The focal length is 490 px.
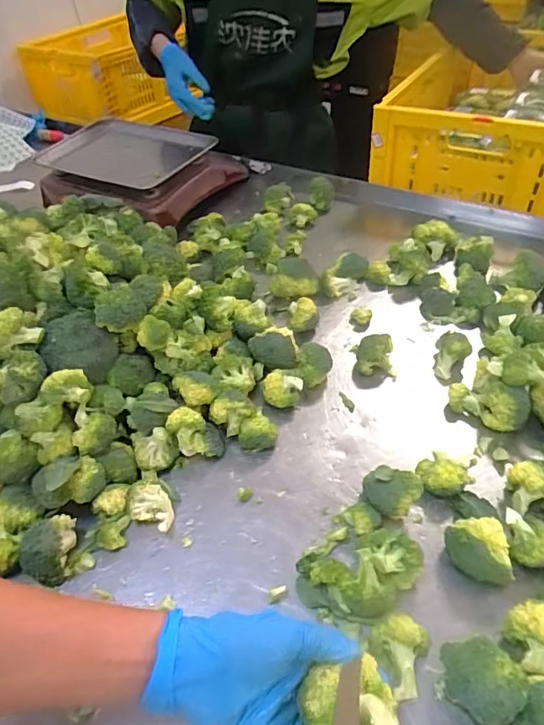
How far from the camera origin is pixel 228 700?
305mm

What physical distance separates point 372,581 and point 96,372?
380 mm

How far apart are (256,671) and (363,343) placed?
1.471 feet

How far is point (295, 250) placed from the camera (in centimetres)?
88.5

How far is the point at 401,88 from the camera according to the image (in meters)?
0.975

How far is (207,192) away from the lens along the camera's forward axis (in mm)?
1022

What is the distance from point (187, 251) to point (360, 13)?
0.681m

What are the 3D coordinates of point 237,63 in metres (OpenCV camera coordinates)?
(-0.078, -0.678, 1.115)

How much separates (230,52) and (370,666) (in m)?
1.193

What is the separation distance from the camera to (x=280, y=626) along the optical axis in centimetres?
32.5

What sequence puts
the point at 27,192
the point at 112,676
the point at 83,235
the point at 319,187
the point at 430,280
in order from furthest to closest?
the point at 27,192 > the point at 319,187 > the point at 430,280 > the point at 83,235 > the point at 112,676

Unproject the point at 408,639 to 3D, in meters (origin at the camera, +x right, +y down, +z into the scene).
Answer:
(0.118, 0.240, 0.425)

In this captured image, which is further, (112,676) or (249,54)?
(249,54)

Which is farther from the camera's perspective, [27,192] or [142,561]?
[27,192]

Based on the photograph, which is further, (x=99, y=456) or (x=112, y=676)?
(x=99, y=456)

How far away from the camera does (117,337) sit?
23.34 inches

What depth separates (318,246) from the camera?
96.0 cm

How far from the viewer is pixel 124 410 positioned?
58.6 cm

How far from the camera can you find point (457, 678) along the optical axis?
39.2 cm

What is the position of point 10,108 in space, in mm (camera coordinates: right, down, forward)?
(-771, -748, 1448)

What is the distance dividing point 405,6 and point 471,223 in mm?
553

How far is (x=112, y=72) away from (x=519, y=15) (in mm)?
1316

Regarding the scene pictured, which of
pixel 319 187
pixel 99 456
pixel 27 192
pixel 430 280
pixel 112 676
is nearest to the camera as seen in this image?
pixel 112 676
